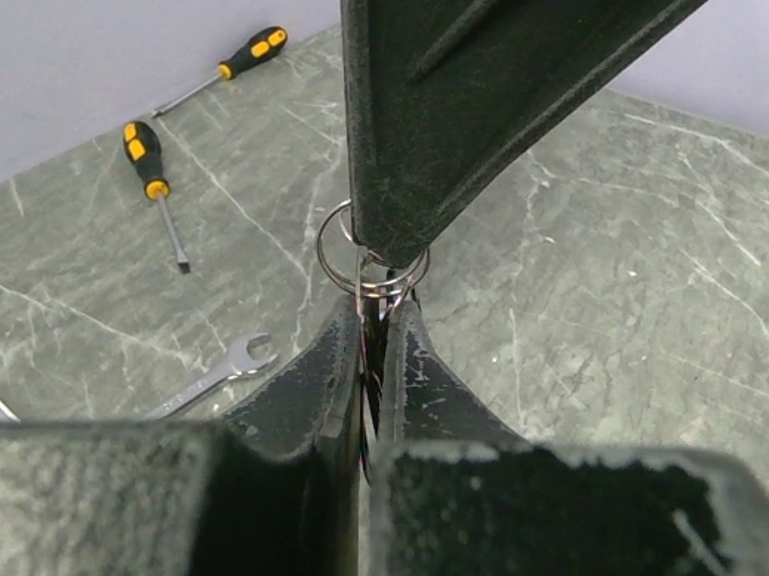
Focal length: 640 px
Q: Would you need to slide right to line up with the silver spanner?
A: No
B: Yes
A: A
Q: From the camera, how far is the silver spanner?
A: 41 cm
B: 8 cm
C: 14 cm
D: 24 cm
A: A
